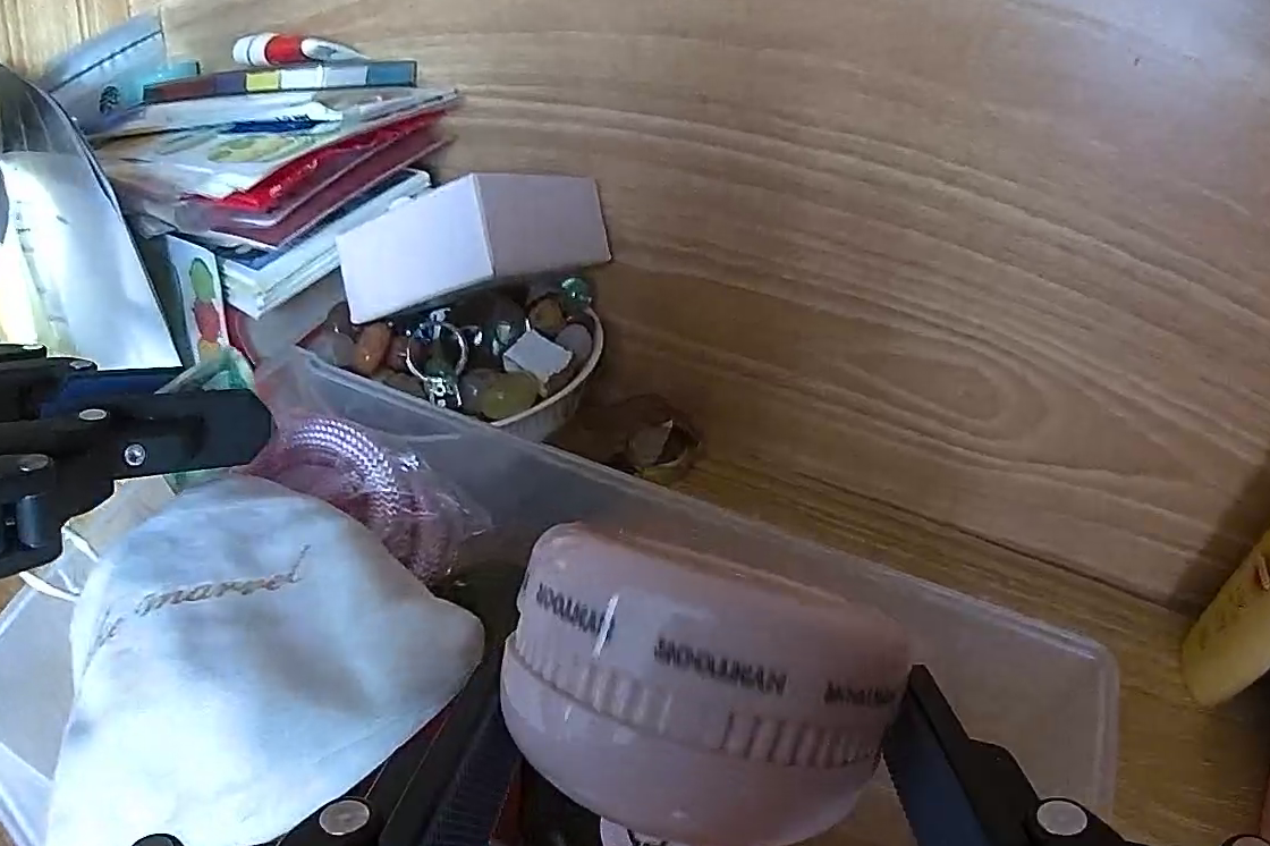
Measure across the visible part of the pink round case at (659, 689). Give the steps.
Physical size ≈ 5.4 cm
Endpoints: (508, 646), (878, 752)
Size in pixels = sqrt((878 - 508)^2 + (752 - 646)^2) = 385 px
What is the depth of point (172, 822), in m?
0.09
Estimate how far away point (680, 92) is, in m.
0.21
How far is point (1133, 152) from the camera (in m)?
0.17
